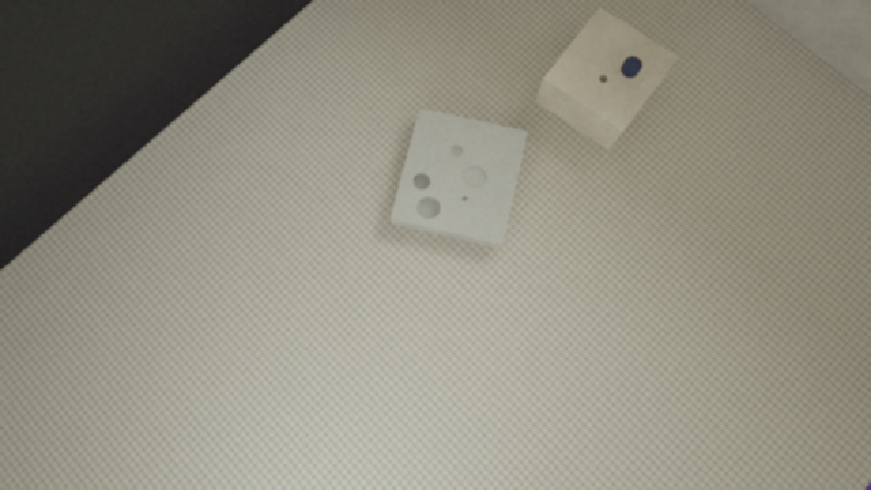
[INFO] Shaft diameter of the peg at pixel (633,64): 3 centimetres
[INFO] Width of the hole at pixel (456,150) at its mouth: 2 centimetres
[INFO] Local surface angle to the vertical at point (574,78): 90°
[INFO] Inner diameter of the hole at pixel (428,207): 4 centimetres
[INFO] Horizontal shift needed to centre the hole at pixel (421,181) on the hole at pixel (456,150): 8 centimetres
